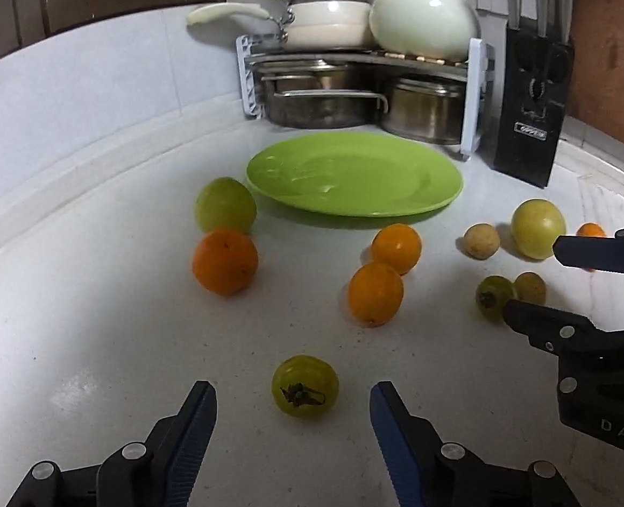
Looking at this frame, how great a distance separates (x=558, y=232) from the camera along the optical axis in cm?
20.6

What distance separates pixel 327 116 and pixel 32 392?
0.51 meters

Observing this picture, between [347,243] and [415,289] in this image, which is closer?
[415,289]

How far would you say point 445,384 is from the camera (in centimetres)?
15.0

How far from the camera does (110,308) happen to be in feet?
0.66

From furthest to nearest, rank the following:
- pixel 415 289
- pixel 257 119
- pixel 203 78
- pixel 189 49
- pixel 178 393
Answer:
pixel 257 119 > pixel 203 78 > pixel 189 49 > pixel 415 289 > pixel 178 393

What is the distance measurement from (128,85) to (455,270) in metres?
0.49

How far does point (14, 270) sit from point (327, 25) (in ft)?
1.72

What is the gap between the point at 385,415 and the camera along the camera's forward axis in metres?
0.09

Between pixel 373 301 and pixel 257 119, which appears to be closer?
pixel 373 301

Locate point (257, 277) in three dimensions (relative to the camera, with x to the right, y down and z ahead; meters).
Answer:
(-0.037, 0.016, 0.220)

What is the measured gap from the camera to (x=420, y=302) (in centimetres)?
19.8

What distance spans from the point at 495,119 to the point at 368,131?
0.794 ft

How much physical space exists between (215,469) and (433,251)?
0.21 m

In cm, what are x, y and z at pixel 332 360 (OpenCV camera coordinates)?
(1.1, 5.5, 16.5)

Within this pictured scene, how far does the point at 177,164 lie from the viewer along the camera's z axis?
424 millimetres

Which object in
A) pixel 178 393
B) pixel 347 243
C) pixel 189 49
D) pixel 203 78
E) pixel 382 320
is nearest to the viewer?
pixel 178 393

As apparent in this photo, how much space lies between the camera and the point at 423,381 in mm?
152

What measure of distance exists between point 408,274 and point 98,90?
46.6 centimetres

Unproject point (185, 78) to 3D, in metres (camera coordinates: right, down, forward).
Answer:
(-0.201, -0.300, 0.469)

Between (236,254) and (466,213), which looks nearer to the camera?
(236,254)

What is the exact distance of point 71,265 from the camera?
249 mm

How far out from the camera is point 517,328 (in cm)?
13.5
